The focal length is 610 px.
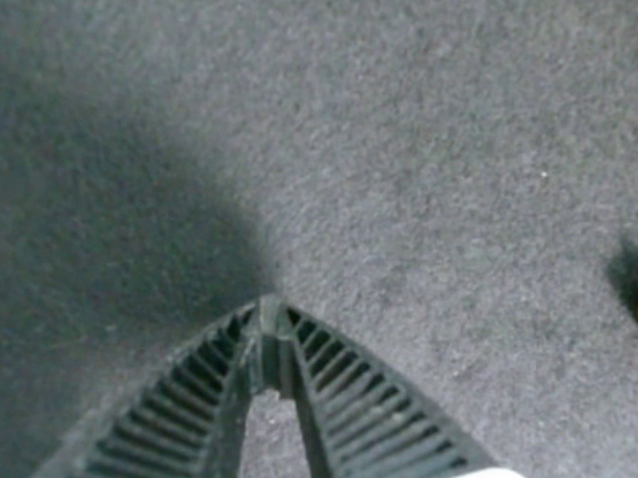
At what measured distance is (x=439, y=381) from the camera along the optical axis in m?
0.13

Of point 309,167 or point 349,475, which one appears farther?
point 309,167

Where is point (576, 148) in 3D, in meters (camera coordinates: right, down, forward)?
(0.056, -0.020, 0.133)

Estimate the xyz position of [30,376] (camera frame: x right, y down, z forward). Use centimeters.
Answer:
(-5.5, 2.6, 11.9)

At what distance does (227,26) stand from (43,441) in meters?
0.09

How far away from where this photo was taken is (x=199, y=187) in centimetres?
12.1

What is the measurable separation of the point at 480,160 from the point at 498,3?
34mm

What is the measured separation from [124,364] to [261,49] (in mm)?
68

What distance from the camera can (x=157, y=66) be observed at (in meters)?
0.12

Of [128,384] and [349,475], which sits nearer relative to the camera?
[349,475]

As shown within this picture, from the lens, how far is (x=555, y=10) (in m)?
0.13

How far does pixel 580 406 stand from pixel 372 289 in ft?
0.17

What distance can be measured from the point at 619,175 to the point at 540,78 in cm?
2.8

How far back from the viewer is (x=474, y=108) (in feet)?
0.43

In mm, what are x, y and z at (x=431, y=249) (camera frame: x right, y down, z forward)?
(24, 2, 127)

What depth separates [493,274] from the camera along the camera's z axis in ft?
0.42

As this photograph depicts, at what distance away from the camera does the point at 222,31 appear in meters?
0.12

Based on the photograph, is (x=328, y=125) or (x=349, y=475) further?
(x=328, y=125)

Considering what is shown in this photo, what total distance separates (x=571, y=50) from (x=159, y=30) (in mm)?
87

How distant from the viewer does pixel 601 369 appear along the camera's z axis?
0.439ft

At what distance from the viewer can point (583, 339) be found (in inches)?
5.23
